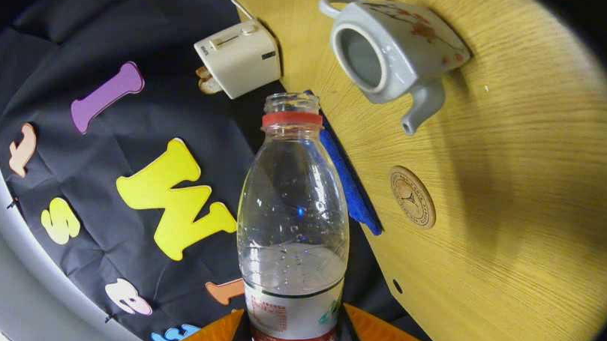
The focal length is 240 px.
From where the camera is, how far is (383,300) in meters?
0.681

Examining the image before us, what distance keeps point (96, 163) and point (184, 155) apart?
13.74 inches

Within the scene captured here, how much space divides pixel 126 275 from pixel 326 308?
2.995 ft

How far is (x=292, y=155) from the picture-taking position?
10.4 centimetres

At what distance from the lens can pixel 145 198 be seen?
58.5cm

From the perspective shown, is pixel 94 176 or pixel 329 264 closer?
pixel 329 264

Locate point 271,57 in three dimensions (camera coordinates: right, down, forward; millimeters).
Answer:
(-59, -252, 415)

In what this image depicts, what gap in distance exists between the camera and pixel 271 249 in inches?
3.74

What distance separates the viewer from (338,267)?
100mm

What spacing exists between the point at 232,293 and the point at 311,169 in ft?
2.429

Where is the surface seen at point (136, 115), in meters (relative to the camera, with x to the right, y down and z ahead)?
(-0.473, -0.208, 0.560)

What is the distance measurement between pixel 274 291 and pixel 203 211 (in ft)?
1.885

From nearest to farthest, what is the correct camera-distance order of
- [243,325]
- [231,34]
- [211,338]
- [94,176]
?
[211,338], [243,325], [231,34], [94,176]

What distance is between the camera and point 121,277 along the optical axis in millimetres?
624

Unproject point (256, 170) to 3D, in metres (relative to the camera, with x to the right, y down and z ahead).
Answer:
(-0.021, 0.000, 0.106)

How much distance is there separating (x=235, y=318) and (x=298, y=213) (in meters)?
0.081

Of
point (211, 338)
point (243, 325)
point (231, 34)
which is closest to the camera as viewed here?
point (211, 338)

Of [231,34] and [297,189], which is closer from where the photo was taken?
[297,189]

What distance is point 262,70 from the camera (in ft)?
1.460

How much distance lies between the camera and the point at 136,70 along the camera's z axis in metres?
0.541

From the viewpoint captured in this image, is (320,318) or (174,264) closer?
(320,318)

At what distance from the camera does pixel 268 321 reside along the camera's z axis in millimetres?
93

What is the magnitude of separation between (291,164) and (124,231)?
78.8 centimetres
